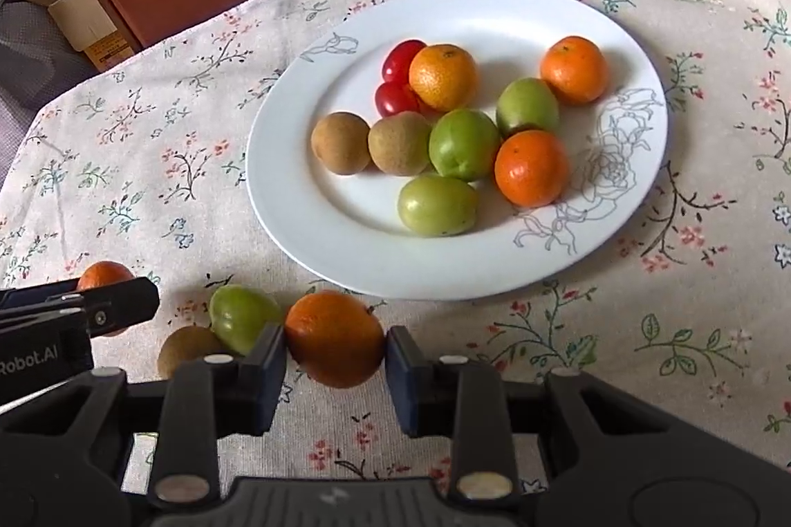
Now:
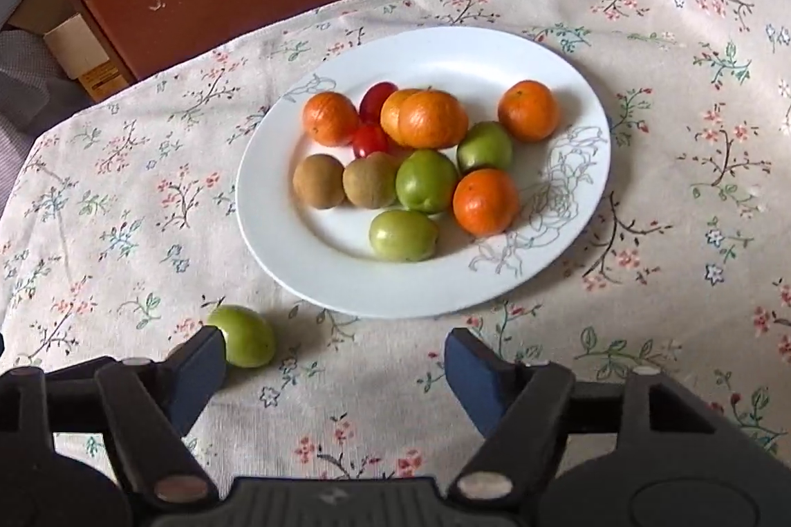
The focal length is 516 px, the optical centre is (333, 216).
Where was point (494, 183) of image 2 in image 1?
[541, 146]
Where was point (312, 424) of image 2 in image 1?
[329, 425]
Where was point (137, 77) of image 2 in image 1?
[144, 44]
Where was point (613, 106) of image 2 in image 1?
[664, 70]
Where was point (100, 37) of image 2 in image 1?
[105, 3]
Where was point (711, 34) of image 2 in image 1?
[760, 0]
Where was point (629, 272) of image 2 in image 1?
[693, 251]
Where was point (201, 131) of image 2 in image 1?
[210, 96]
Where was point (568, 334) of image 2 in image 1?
[626, 322]
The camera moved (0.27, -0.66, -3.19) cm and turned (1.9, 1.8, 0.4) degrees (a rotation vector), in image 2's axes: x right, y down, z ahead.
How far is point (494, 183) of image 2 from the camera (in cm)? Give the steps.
Same point in image 1: (541, 146)
Lens distortion: too large to triangulate
Depth ≈ 21.4 cm
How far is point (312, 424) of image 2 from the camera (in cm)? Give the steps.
Same point in image 1: (329, 425)
Lens distortion: too large to triangulate
Depth ≈ 20.5 cm
